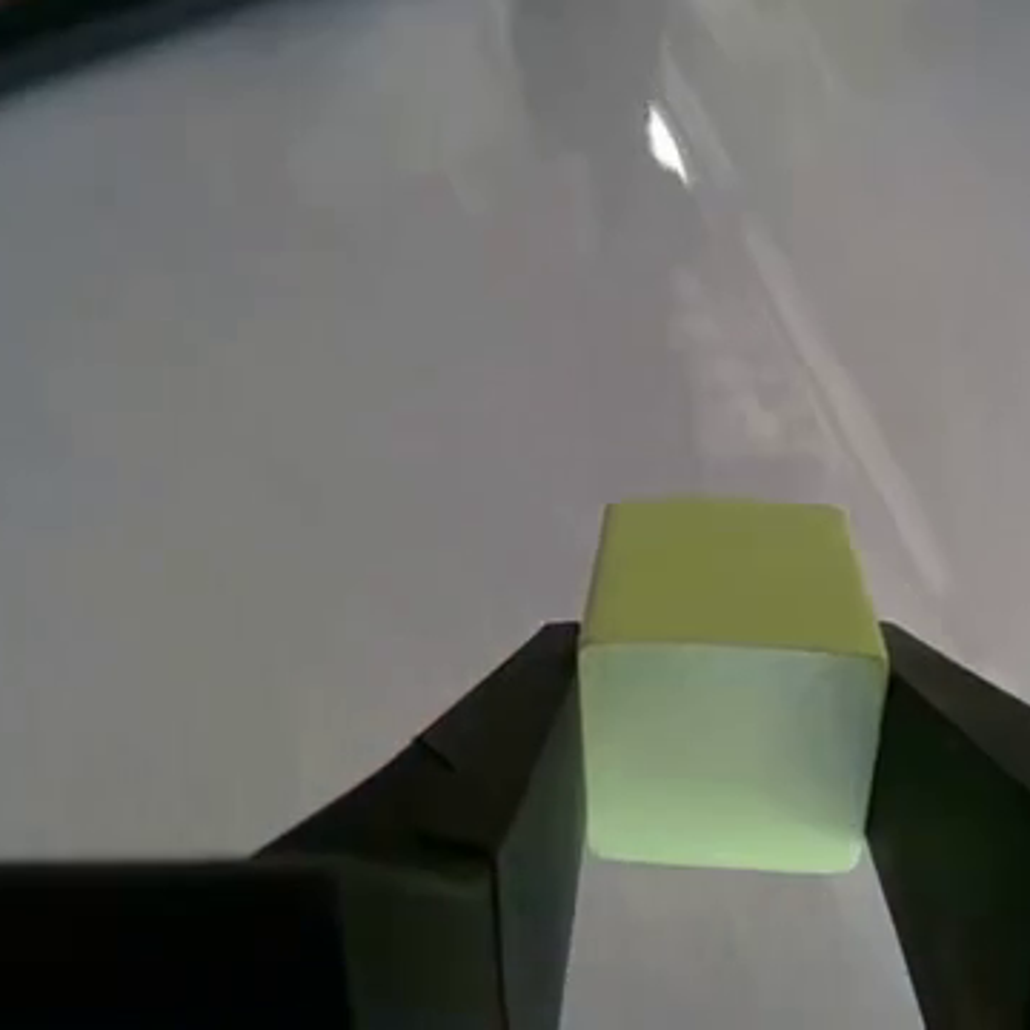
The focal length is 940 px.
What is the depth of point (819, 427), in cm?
30.3
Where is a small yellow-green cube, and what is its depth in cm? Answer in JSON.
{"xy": [731, 659], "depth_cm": 8.7}
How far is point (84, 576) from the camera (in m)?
0.33
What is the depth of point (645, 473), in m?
0.31
